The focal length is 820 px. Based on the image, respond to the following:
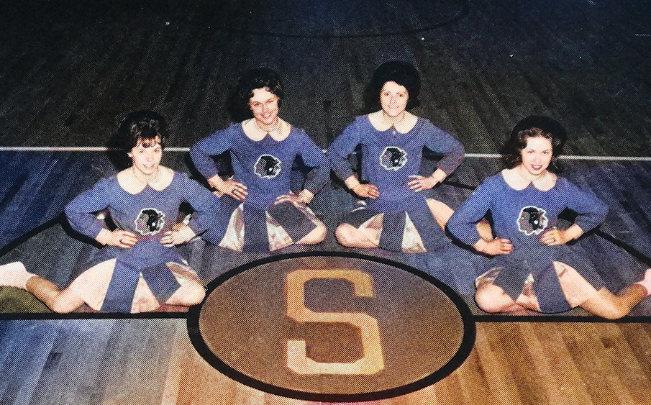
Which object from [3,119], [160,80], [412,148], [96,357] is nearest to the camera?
[96,357]

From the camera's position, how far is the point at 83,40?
979 cm

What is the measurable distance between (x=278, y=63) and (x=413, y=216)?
14.8 feet

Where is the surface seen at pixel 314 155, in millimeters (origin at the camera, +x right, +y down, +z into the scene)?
(-67, -290, 5055)

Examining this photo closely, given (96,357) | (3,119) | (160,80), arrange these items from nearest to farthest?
(96,357), (3,119), (160,80)

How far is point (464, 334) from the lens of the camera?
4243mm

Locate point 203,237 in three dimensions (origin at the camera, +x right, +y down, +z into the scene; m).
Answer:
(-0.75, 0.22, 5.05)

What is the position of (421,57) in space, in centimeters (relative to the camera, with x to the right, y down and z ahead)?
(112, -168, 946)

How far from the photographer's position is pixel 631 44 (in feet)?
33.4

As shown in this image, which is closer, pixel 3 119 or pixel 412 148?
pixel 412 148

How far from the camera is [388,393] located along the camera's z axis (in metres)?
3.82

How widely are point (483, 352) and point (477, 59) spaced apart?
19.3 feet

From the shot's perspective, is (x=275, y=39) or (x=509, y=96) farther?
(x=275, y=39)

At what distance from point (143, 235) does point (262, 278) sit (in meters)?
0.71

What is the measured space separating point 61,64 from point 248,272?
17.2ft

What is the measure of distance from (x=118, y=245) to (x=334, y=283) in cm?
120

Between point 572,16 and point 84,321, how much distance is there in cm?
906

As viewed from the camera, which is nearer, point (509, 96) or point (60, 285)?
point (60, 285)

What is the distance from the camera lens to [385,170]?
200 inches

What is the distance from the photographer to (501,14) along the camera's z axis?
1133cm

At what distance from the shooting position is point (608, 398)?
3818 millimetres

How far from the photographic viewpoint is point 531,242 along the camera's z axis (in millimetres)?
4477

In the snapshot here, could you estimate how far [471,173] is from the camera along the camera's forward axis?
6137mm
